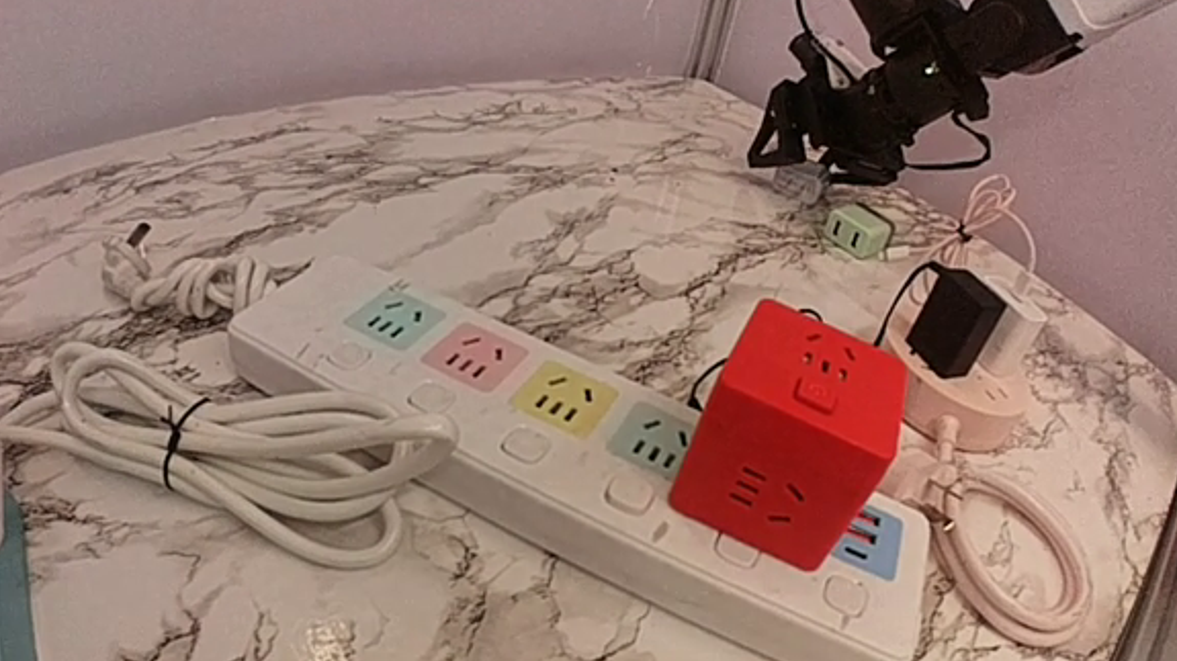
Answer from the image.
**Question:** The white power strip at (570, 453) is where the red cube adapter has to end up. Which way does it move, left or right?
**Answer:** Left.

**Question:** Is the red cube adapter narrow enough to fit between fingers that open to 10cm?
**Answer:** Yes.

